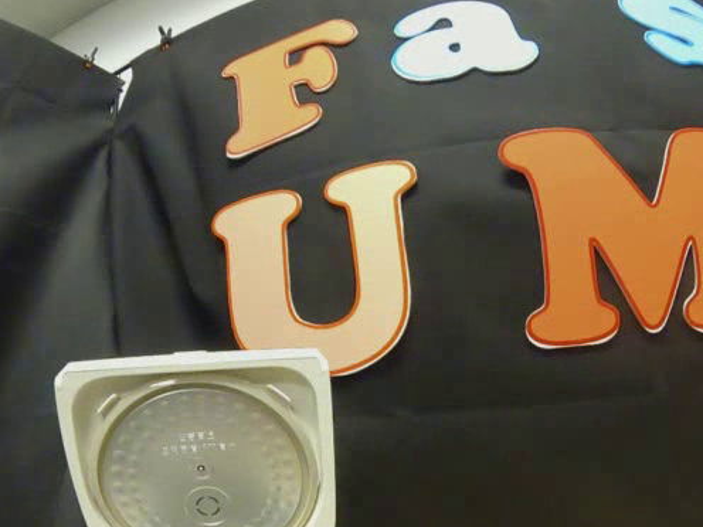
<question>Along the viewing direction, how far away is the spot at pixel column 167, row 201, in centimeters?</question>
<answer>82.8cm</answer>
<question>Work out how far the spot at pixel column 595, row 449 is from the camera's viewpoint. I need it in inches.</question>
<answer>18.4in</answer>
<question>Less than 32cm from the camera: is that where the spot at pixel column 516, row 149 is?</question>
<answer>No</answer>
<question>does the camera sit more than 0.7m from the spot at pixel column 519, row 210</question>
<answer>No</answer>
